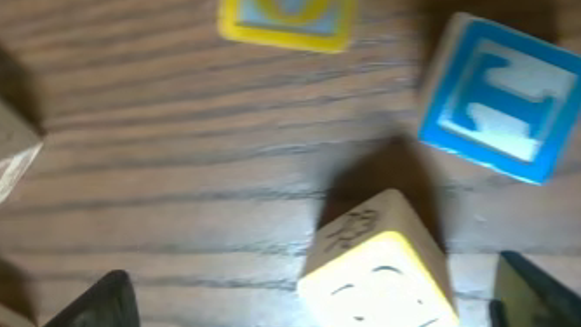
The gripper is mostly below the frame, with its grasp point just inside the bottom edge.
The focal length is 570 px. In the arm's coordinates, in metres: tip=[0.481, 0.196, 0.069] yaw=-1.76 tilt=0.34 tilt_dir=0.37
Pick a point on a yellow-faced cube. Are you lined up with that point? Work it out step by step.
Yellow-faced cube: pixel (373, 282)
Going straight down, the gripper lands at: (347, 190)
Error right in the picture ≈ 0.010 m
Error up in the picture ≈ -0.013 m
Picture right, in the arm's axes = (cos(yaw), sin(yaw)) = (cos(-1.76), sin(-1.76)) = (-0.188, -0.982)
Picture up, in the arm's axes = (-sin(yaw), cos(yaw)) = (0.982, -0.188)
Move = error right × picture right + error up × picture up = 0.010 × (-0.188, -0.982) + (-0.013) × (0.982, -0.188) = (-0.015, -0.007) m
Target = tip + move = (0.481, 0.196) + (-0.015, -0.007) = (0.466, 0.189) m
Distance to move = √((-0.015)² + (-0.007)²) = 0.017 m
Lined up (within 0.02 m)? 0.017 < 0.02, so yes
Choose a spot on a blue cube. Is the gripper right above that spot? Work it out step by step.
Blue cube: pixel (508, 84)
Going straight down, the gripper lands at: (347, 190)
Error right in the picture ≈ 0.038 m
Error up in the picture ≈ 0.036 m
Picture right, in the arm's axes = (cos(yaw), sin(yaw)) = (cos(-1.76), sin(-1.76)) = (-0.188, -0.982)
Picture up, in the arm's axes = (-sin(yaw), cos(yaw)) = (0.982, -0.188)
Move = error right × picture right + error up × picture up = 0.038 × (-0.188, -0.982) + 0.036 × (0.982, -0.188) = (0.028, -0.044) m
Target = tip + move = (0.481, 0.196) + (0.028, -0.044) = (0.509, 0.152) m
Distance to move = √(0.028² + (-0.044)²) = 0.052 m
Lined up (within 0.02 m)? 0.052 ≥ 0.02, so no
